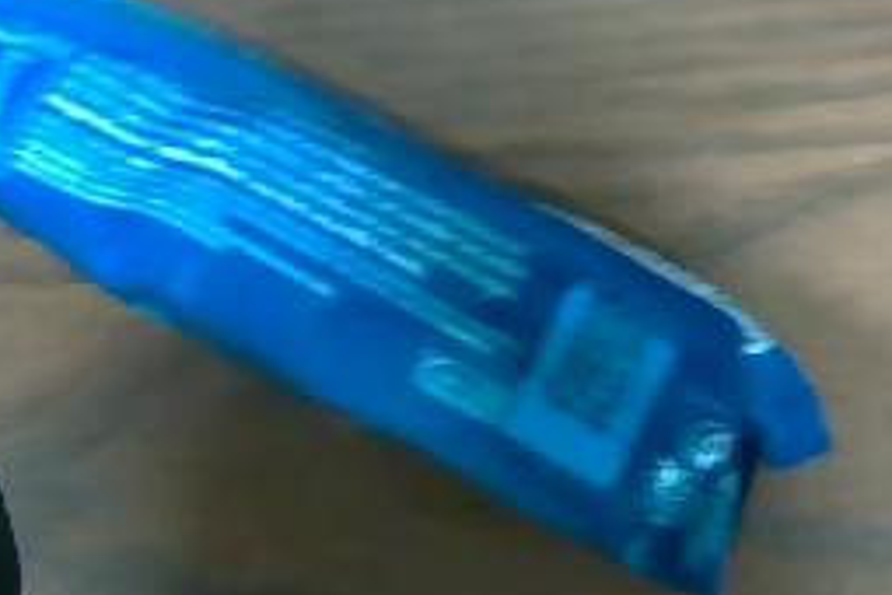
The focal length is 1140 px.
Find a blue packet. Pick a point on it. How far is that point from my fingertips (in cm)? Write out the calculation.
Where the fingertips would meet: pixel (515, 535), depth ≈ 9.5 cm
Blue packet: pixel (225, 194), depth ≈ 17.4 cm
Ahead = object depth - fingertip depth = 17.4 - 9.5 = 7.9 cm
Right of the fingertips ≈ -4.5 cm
Down from the fingertips ≈ -2.4 cm
Total distance = sqrt(ahead^2 + right^2 + down^2) = sqrt(7.9^2 + (-4.5)^2 + (-2.4)^2) = 9.4 cm
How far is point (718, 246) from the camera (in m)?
0.210
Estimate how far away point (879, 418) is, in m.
0.196
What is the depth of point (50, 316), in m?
0.204
